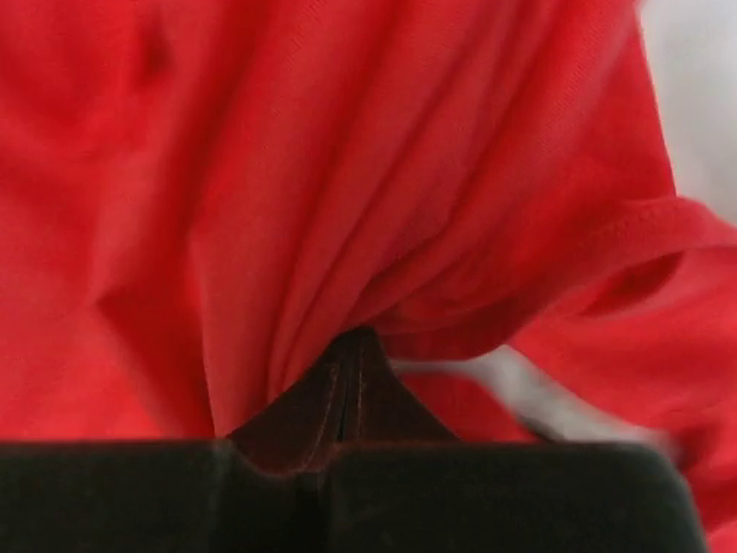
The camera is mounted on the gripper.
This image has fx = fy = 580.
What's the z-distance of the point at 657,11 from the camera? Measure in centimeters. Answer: 12 cm.
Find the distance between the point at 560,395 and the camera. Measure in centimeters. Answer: 16 cm.
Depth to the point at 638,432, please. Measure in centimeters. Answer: 17 cm.
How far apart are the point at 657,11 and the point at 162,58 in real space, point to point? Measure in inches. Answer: 4 in.
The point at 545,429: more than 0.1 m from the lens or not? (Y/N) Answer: Y.
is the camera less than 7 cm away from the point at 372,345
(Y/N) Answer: N.
